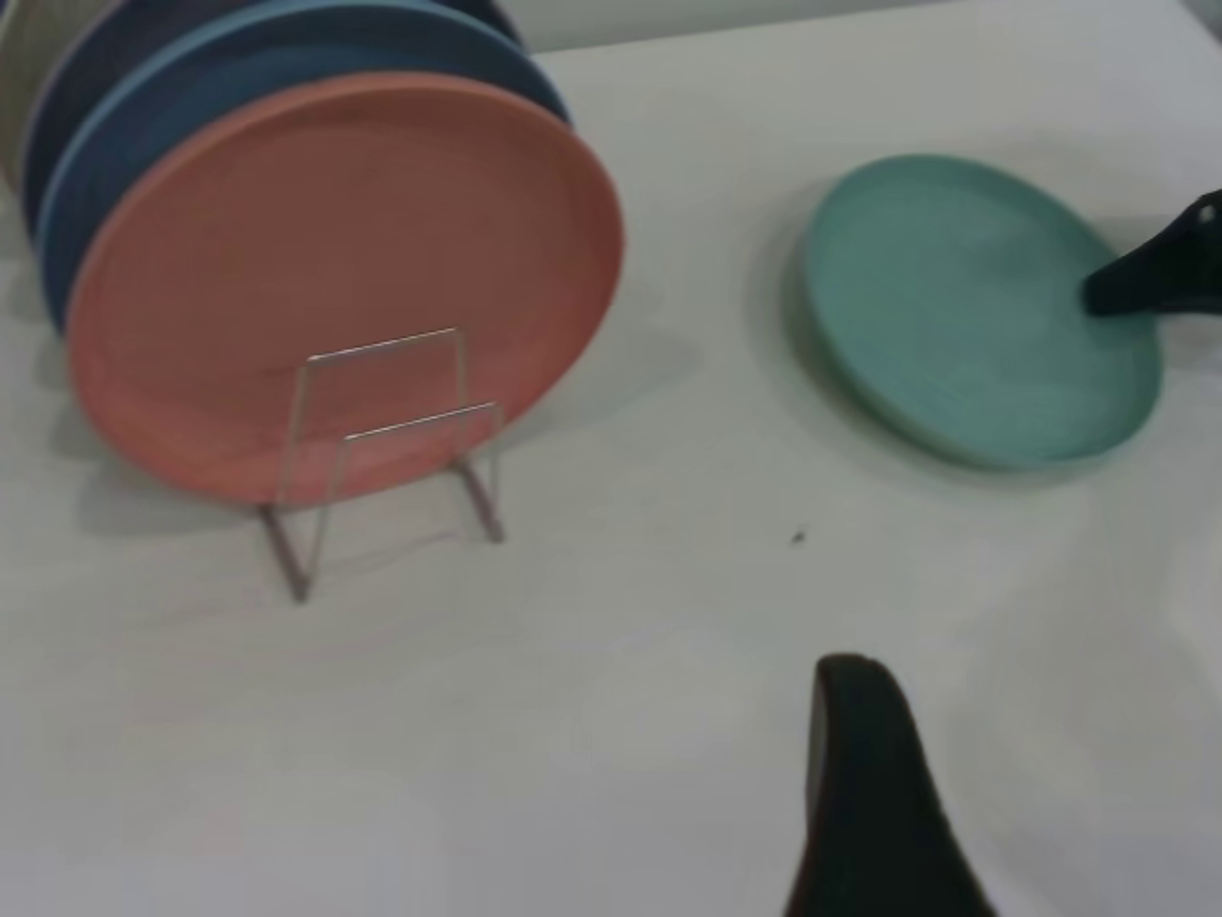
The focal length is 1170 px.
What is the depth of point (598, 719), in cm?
46.1
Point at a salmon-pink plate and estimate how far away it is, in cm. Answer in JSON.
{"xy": [354, 211], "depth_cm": 39.2}
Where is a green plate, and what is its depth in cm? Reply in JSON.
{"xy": [948, 268], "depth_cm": 64.1}
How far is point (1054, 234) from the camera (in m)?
0.670
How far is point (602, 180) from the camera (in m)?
0.419
